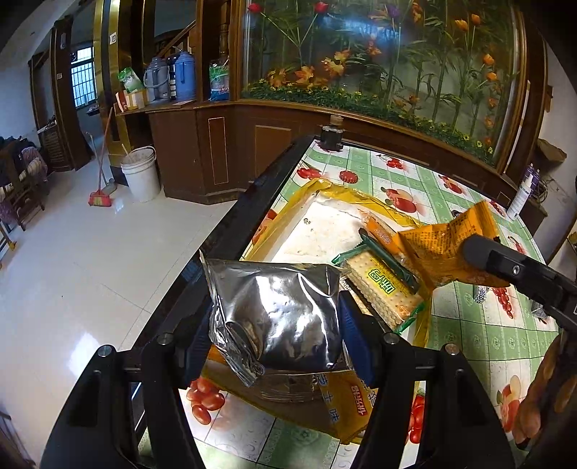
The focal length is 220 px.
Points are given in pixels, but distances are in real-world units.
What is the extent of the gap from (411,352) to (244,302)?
75 mm

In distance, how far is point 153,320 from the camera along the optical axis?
20.2cm

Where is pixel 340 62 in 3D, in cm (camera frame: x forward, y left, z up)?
(89.4, -33.7, 94.1)

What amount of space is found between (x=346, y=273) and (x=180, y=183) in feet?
5.20

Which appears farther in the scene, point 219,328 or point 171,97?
point 171,97

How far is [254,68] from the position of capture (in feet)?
3.53

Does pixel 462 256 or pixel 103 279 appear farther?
pixel 103 279

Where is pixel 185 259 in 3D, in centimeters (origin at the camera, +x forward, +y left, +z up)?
(122.0, 53.7, -13.4)

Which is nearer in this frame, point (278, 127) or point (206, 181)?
point (278, 127)

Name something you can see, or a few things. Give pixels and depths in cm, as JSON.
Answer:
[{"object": "silver foil snack bag", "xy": [277, 310], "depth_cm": 9.9}, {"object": "yellow tray", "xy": [317, 191], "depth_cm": 33.0}, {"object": "wooden cabinet", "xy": [224, 144], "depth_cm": 134.6}, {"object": "green-edged cracker pack", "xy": [379, 288], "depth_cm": 19.4}]

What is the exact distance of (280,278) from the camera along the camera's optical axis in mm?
108

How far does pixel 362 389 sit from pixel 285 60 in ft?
4.68

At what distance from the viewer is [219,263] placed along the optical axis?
0.11 metres

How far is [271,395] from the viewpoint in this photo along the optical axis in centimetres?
15.1

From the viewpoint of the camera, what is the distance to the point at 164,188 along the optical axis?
1.61 meters

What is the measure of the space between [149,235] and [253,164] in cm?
86.4

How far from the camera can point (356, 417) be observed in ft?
0.35

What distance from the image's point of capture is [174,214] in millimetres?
1511
